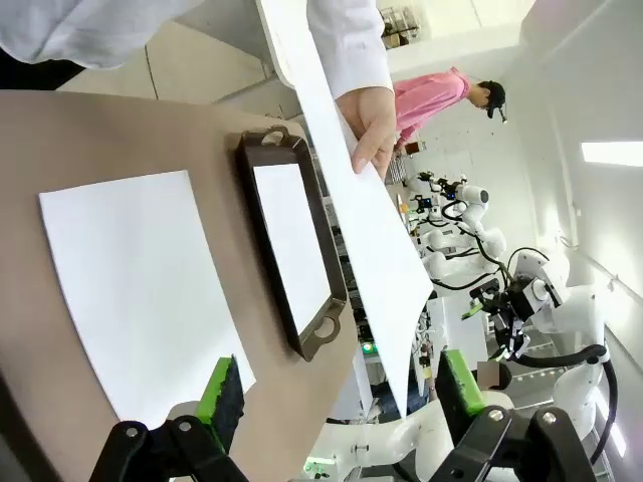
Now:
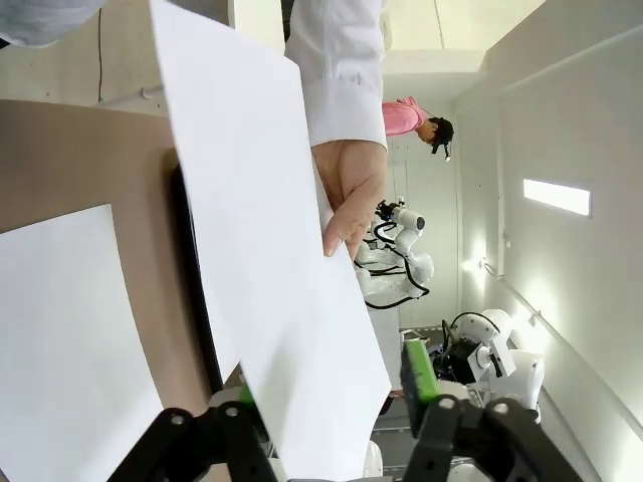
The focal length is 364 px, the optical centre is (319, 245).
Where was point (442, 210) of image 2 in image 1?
[511, 189]
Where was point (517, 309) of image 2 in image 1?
[596, 276]
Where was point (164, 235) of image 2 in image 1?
[235, 202]
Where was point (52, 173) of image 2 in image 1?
[136, 145]
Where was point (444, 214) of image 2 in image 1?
[514, 193]
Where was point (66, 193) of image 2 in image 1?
[149, 161]
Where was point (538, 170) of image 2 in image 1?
[594, 130]
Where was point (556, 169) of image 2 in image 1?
[609, 126]
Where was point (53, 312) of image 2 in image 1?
[143, 250]
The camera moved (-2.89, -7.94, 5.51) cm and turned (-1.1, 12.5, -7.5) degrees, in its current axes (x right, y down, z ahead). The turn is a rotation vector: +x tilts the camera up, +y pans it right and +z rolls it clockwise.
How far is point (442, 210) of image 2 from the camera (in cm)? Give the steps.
Same point in image 1: (511, 189)
Lens distortion: too large to triangulate
Depth by eye ≈ 494.9 cm
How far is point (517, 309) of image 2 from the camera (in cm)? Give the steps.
Same point in image 1: (596, 276)
Lens distortion: too large to triangulate
Depth by eye ≈ 317.6 cm
